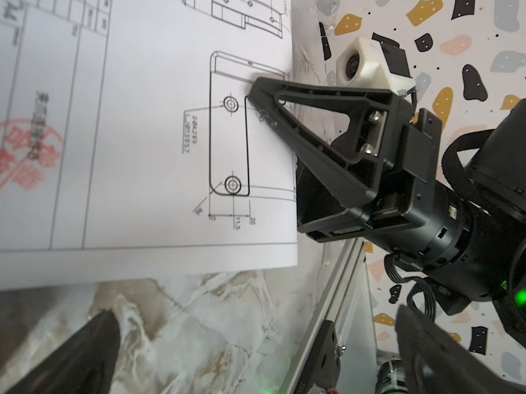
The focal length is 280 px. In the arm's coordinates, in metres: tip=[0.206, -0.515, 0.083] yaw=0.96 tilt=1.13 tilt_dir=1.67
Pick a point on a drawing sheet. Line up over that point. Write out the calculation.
Drawing sheet: pixel (90, 158)
Where the gripper would land: (130, 299)
Offset right in the picture ≈ -0.032 m
Offset up in the picture ≈ 0.054 m
Picture right, in the arm's axes = (cos(yaw), sin(yaw)) = (cos(0.96), sin(0.96)) = (0.574, 0.819)
Picture up, in the arm's axes = (-sin(yaw), cos(yaw)) = (-0.819, 0.574)
Move = offset right × picture right + offset up × picture up = -0.032 × (0.574, 0.819) + 0.054 × (-0.819, 0.574) = (-0.063, 0.005) m
New position = tip + move = (0.206, -0.515) + (-0.063, 0.005) = (0.143, -0.510) m
Distance to move = √((-0.063)² + 0.005²) = 0.063 m
Lined up before moving (within 0.02 m)? 0.063 ≥ 0.02, so no
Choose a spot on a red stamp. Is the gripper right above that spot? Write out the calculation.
Red stamp: pixel (6, 164)
Where the gripper would land: (130, 299)
Offset right in the picture ≈ -0.053 m
Offset up in the picture ≈ 0.050 m
Picture right, in the arm's axes = (cos(yaw), sin(yaw)) = (cos(0.96), sin(0.96)) = (0.574, 0.819)
Picture up, in the arm's axes = (-sin(yaw), cos(yaw)) = (-0.819, 0.574)
Move = offset right × picture right + offset up × picture up = -0.053 × (0.574, 0.819) + 0.050 × (-0.819, 0.574) = (-0.071, -0.015) m
New position = tip + move = (0.206, -0.515) + (-0.071, -0.015) = (0.135, -0.530) m
Distance to move = √((-0.071)² + (-0.015)²) = 0.073 m
Lined up (within 0.02 m)? 0.073 ≥ 0.02, so no
